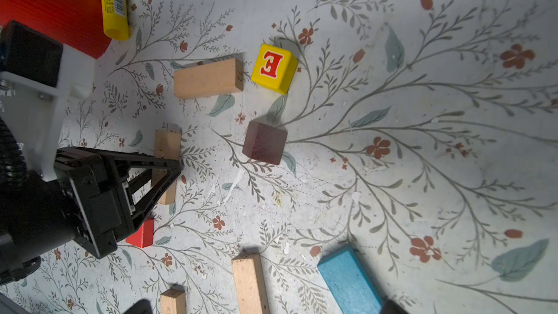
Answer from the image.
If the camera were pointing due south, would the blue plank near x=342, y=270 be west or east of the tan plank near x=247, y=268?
west
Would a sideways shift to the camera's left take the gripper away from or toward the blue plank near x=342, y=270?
away from
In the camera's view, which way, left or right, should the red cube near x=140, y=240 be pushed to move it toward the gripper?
right
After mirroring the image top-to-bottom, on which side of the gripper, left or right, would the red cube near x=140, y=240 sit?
left
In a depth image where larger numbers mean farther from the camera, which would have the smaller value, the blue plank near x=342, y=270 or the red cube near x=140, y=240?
the blue plank
